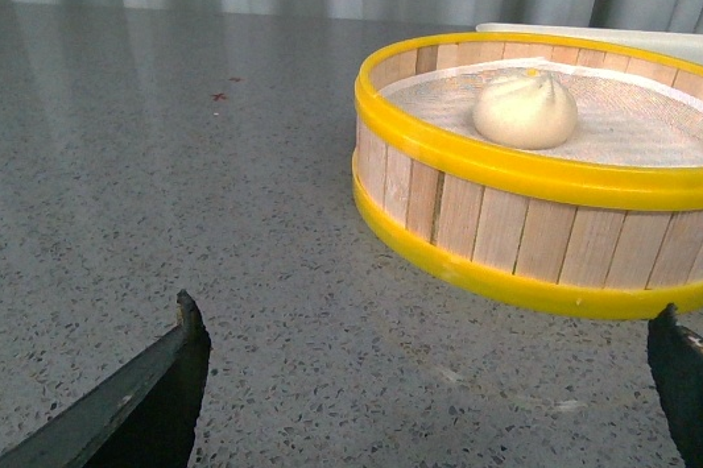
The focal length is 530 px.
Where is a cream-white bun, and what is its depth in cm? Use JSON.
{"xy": [525, 111], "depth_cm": 27.8}
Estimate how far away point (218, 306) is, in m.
0.212
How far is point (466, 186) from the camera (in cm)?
20.6
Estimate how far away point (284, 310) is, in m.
0.212
